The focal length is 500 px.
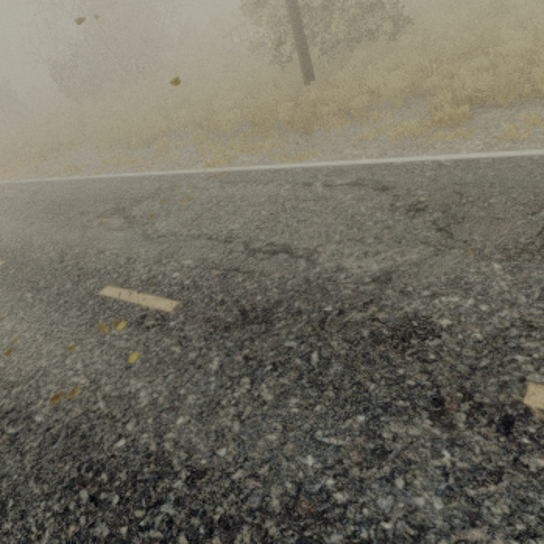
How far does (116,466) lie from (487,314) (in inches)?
123

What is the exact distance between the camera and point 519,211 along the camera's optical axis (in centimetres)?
505

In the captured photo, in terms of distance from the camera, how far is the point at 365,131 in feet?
28.6

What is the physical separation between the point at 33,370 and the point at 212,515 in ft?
10.3

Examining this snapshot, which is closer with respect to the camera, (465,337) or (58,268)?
(465,337)

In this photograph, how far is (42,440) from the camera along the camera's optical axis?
4.55 m

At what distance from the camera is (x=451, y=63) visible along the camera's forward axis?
10016 mm

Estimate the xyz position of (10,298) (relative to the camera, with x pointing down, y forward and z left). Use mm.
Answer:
(388, 7341, 4001)

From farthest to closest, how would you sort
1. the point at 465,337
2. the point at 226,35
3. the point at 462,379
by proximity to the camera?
the point at 226,35 → the point at 465,337 → the point at 462,379

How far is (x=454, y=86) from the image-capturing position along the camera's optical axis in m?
8.46

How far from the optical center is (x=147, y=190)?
9.58m

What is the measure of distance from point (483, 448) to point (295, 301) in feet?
7.09

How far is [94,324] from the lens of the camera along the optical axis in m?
5.86

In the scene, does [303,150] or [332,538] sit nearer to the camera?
[332,538]

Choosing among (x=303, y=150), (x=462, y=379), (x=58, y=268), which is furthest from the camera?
(x=303, y=150)

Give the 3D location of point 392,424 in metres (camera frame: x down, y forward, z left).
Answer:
(0.99, 3.53, -0.78)

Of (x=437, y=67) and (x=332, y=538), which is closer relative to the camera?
(x=332, y=538)

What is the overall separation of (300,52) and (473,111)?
508 centimetres

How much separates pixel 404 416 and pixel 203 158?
333 inches

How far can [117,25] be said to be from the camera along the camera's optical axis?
24.7 meters

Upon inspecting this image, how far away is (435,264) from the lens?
4.75 metres

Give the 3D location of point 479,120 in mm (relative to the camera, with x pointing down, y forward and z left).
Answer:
(-2309, 7618, -3087)

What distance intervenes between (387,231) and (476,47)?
24.5ft
